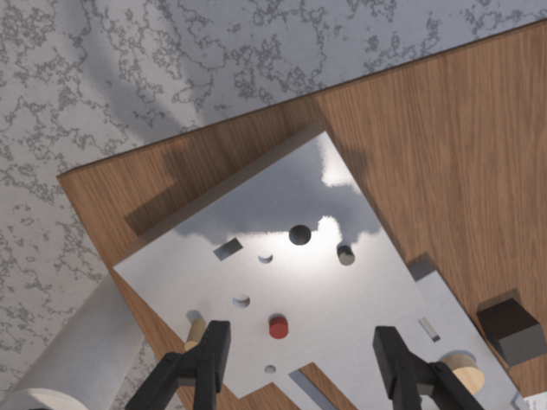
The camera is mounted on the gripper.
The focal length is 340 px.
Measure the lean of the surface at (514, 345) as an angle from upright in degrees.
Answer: 90
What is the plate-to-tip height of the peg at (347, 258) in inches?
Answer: 0.3
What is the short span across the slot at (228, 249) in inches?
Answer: 0.4
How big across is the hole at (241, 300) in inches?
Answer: 0.5
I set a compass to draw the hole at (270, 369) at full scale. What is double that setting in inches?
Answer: 0.4
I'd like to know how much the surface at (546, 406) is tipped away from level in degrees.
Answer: 0
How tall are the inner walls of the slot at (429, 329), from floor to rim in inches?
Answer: 0.2
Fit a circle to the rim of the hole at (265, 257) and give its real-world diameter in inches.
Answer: 0.4
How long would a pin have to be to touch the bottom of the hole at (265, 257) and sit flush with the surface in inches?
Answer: 0.2
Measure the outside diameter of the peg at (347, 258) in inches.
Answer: 0.4
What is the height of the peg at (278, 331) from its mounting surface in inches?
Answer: 0.3
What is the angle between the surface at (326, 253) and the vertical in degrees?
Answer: 90
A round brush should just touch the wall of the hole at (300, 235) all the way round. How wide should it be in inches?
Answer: 0.6
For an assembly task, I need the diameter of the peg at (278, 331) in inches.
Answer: 0.5
